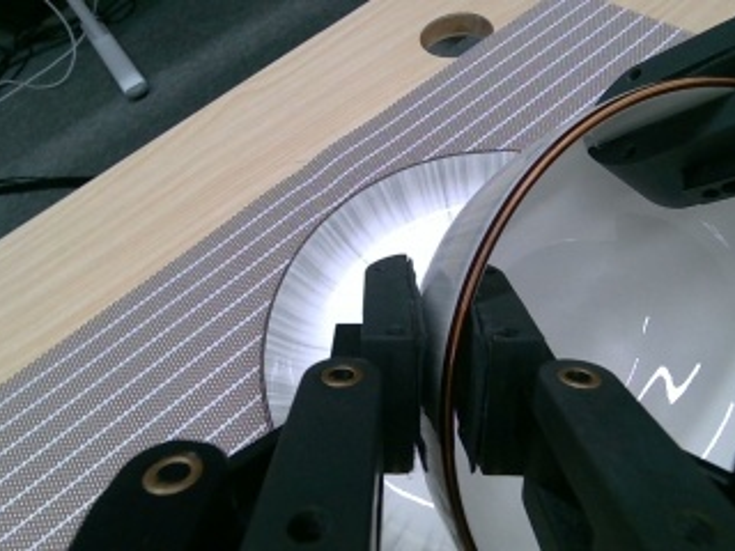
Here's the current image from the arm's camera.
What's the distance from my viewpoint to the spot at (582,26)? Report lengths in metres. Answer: 0.316 metres.
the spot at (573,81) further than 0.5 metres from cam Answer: Nope.
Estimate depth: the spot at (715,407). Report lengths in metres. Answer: 0.128 metres.
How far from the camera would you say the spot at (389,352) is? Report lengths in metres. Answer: 0.073 metres.
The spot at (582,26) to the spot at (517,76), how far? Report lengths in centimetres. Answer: 6.2 centimetres.
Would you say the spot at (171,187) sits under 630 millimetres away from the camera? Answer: Yep.
